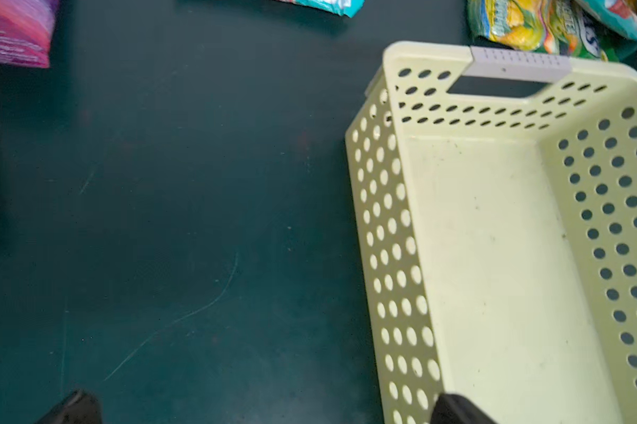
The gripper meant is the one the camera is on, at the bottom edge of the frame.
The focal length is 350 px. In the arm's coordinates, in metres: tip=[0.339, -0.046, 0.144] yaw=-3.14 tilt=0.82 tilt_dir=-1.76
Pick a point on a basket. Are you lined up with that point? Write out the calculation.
Basket: at (554, 301)
Where the gripper would land if lowered vertically: (223, 375)
Gap right in the picture ≈ 0.254 m
Gap up in the picture ≈ 0.047 m
Picture right, in the arm's axes = (cos(yaw), sin(yaw)) = (cos(-3.14), sin(-3.14)) = (-1.000, -0.002)
Picture up, in the arm's axes = (-sin(yaw), cos(yaw)) = (0.002, -1.000)
Move = gap right · picture right + gap up · picture up = 0.254 · (-1.000, -0.002) + 0.047 · (0.002, -1.000) = (-0.254, -0.048) m
Goal = tip + move = (0.339, -0.046) + (-0.254, -0.048) = (0.085, -0.094) m
Length of the move = √((-0.254)² + (-0.048)²) = 0.258 m
Lined up (within 0.02 m)? 0.258 ≥ 0.02, so no
